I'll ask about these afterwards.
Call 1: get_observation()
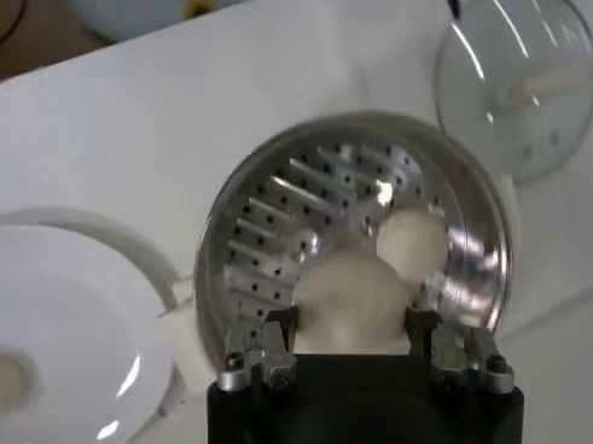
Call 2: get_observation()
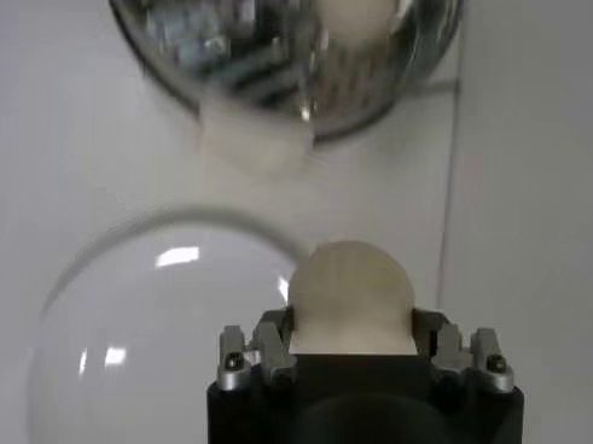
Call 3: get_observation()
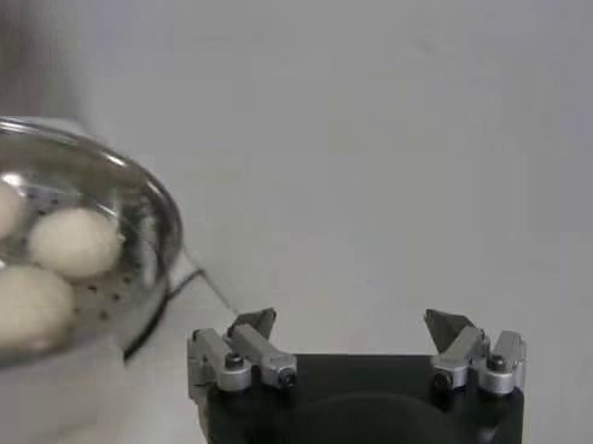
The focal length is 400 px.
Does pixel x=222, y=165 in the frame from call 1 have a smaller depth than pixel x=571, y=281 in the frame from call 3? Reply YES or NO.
NO
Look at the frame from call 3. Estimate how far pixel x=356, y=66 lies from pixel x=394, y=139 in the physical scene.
about 8.8 centimeters
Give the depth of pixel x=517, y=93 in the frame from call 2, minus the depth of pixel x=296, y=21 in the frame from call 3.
14.2 centimeters
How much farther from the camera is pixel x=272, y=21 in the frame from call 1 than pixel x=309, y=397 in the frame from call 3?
36.1 centimeters
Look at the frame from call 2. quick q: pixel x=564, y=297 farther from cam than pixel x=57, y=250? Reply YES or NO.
YES
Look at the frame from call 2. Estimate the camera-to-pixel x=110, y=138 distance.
about 47.1 centimeters
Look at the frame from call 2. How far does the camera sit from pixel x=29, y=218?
about 44.6 centimeters
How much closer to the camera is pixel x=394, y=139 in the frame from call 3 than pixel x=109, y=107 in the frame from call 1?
9.6 centimeters
